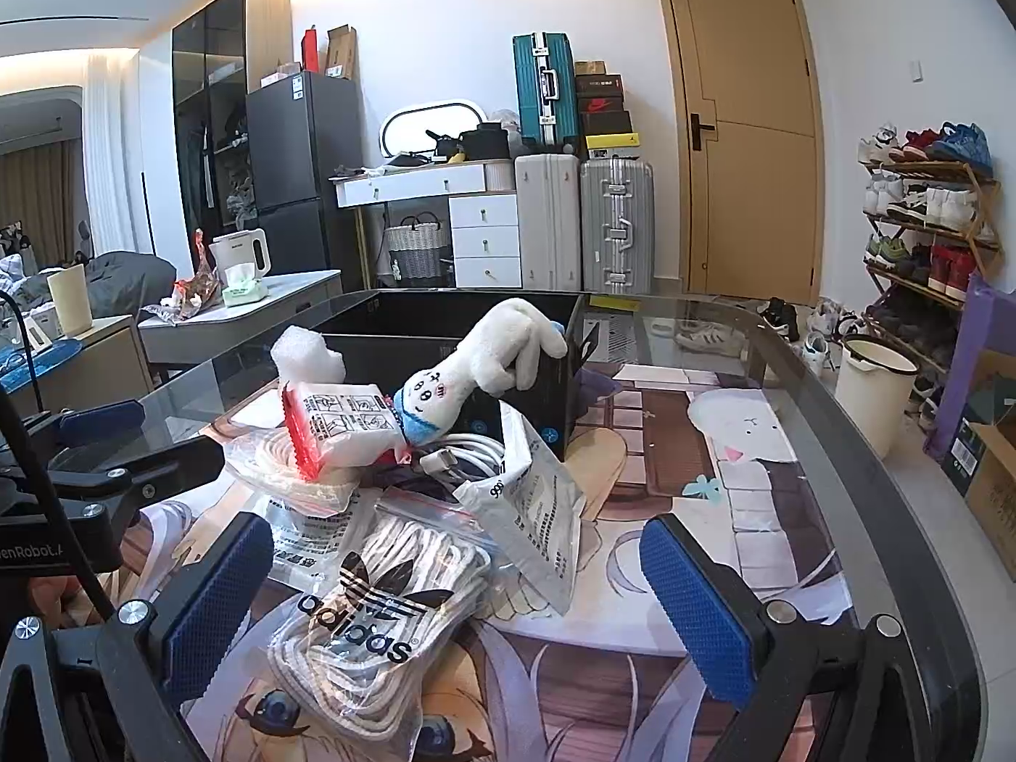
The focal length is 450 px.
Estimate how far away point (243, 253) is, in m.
1.334
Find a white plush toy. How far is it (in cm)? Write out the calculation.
Location: (498, 359)
Edge pixels: (406, 437), (546, 317)
Span in the image = √((546 − 406)² + (437 − 317)²) = 184 px
True span ≈ 9.1 cm
Depth = focal length × true span / span in the image = 450 × 9.1 / 184 = 22.3 cm
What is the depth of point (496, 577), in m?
0.185
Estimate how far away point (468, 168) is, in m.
1.962
